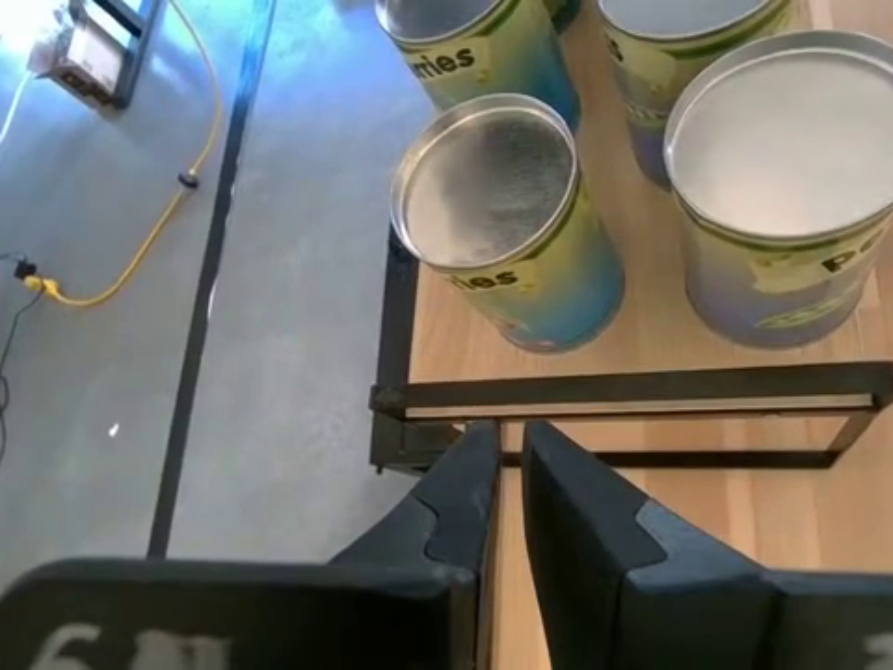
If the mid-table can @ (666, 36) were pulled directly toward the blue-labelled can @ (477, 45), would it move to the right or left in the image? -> left
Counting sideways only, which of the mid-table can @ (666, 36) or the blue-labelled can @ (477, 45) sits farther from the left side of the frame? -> the mid-table can
